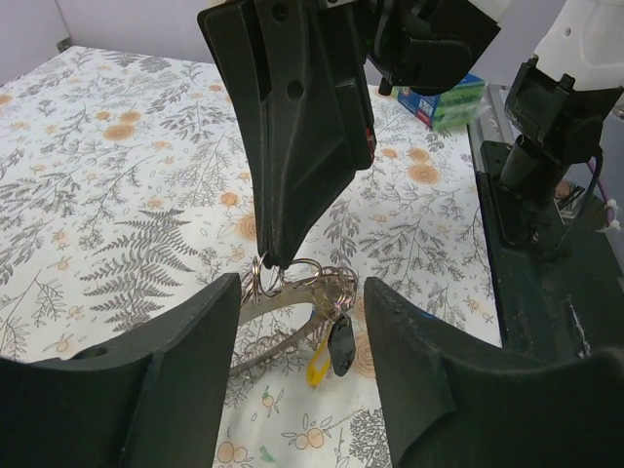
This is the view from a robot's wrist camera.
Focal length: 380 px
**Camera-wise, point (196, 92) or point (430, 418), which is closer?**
point (430, 418)

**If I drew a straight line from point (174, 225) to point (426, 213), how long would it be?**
27.3 cm

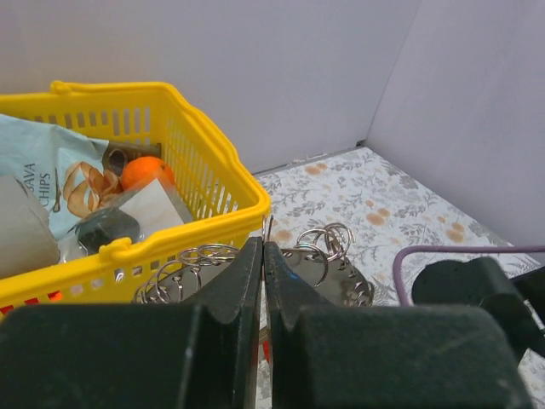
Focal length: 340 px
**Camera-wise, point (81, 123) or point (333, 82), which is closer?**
point (81, 123)

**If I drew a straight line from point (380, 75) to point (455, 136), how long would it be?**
25.0 cm

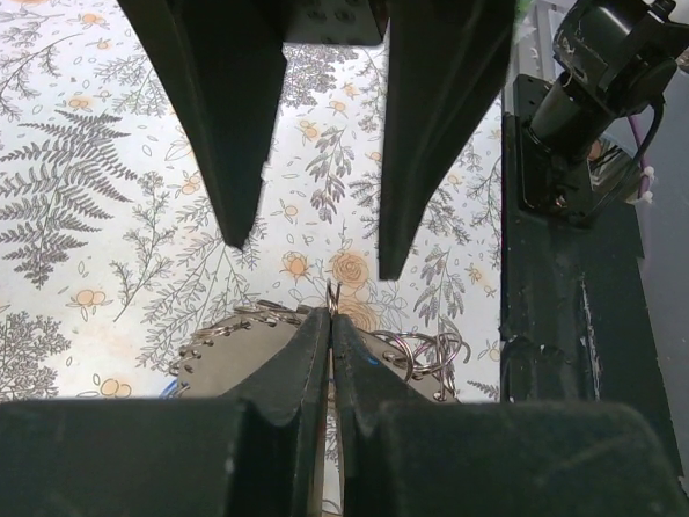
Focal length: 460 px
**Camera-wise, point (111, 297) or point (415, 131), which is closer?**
point (415, 131)

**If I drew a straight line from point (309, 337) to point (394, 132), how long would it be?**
5.5 cm

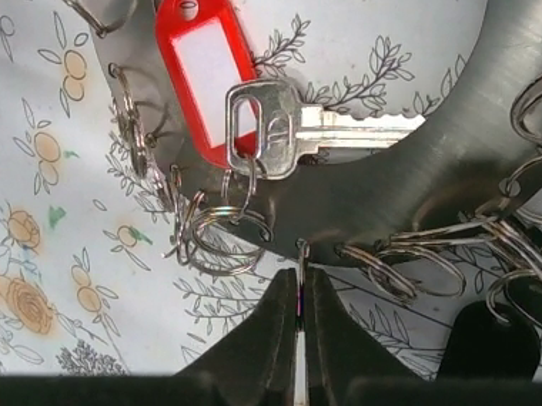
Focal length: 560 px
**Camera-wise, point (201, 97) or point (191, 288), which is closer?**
point (201, 97)

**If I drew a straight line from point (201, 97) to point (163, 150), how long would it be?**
2.8 cm

